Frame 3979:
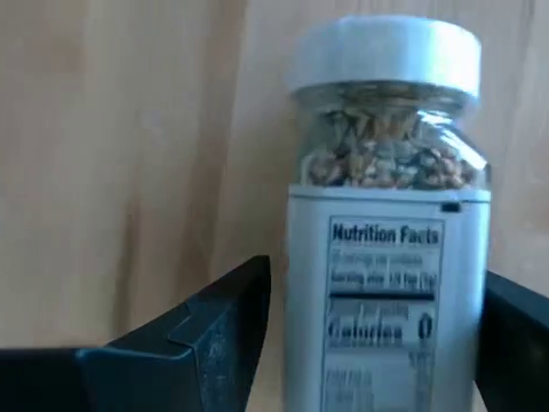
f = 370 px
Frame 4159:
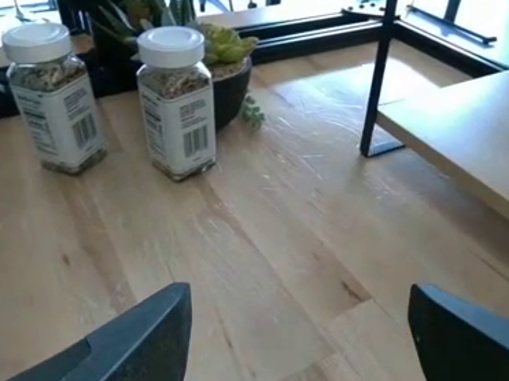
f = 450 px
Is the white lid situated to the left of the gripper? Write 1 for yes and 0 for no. 1
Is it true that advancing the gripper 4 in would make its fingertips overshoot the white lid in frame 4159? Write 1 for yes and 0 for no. 0
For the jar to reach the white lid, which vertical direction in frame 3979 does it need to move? up
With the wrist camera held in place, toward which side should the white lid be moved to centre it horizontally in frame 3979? left
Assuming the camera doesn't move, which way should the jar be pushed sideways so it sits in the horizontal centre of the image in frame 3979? left
